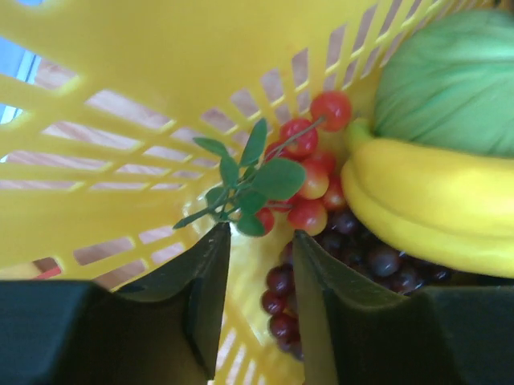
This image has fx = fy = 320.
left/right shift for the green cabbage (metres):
right: 0.090
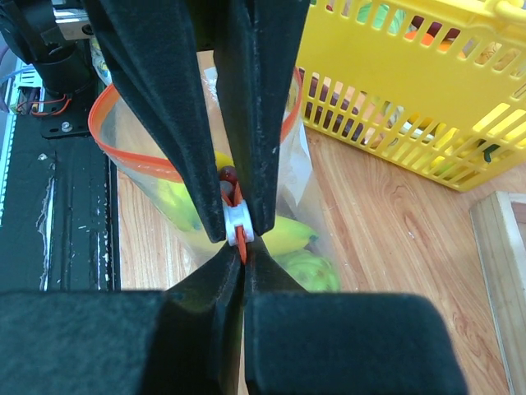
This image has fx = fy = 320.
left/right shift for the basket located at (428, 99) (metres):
right: 0.181
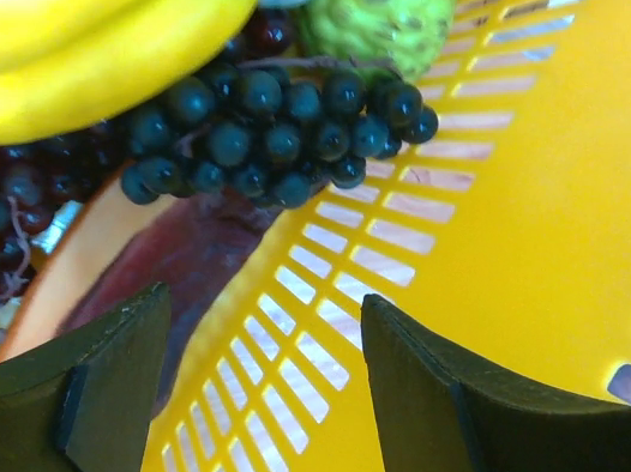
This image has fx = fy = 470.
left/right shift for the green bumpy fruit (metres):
right: 0.047
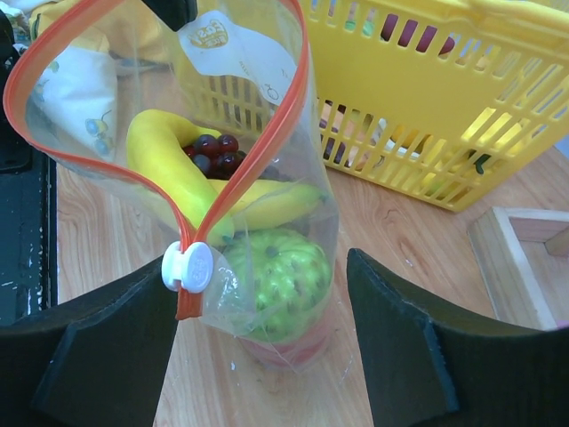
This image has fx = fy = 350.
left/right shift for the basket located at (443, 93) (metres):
right: 0.149
